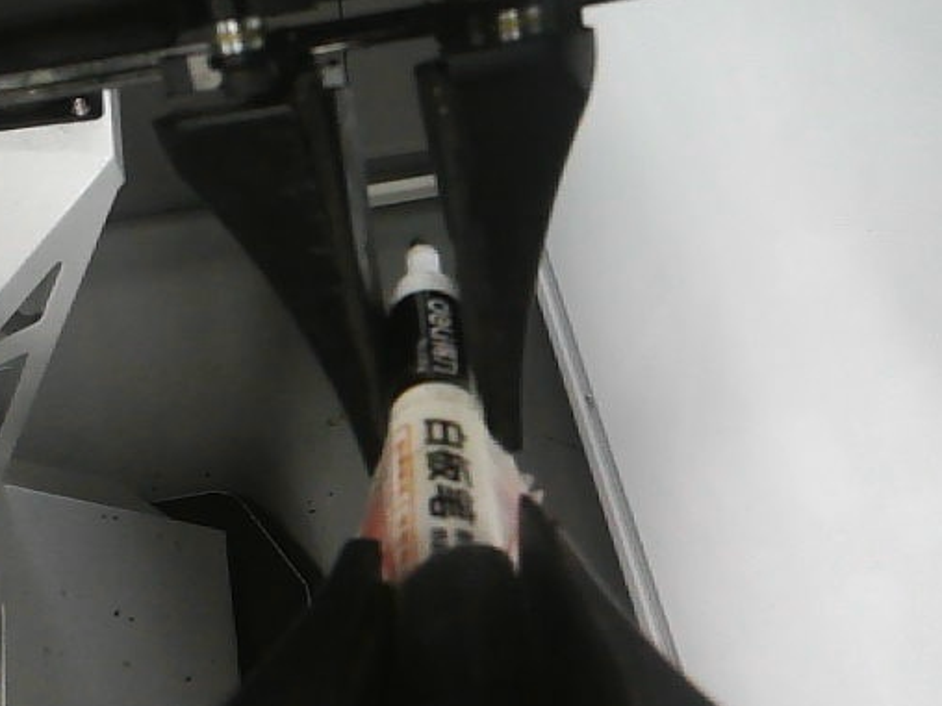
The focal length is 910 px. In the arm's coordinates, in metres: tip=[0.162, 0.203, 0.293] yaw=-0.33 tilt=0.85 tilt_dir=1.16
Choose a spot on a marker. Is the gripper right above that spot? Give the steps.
Marker: at (434, 471)
Where the gripper would land: (466, 607)
Offset right in the picture ≈ -0.005 m
Offset up in the picture ≈ 0.017 m
Picture right, in the arm's axes = (cos(yaw), sin(yaw)) = (cos(-0.33), sin(-0.33)) = (0.946, -0.324)
Picture up, in the arm's axes = (-sin(yaw), cos(yaw)) = (0.324, 0.946)
Move = offset right · picture right + offset up · picture up = -0.005 · (0.946, -0.324) + 0.017 · (0.324, 0.946) = (0.001, 0.018) m
Target = tip + move = (0.162, 0.203) + (0.001, 0.018) = (0.163, 0.221) m
Distance to move = √(0.001² + 0.018²) = 0.018 m
Lined up (within 0.02 m)? 0.018 < 0.02, so yes
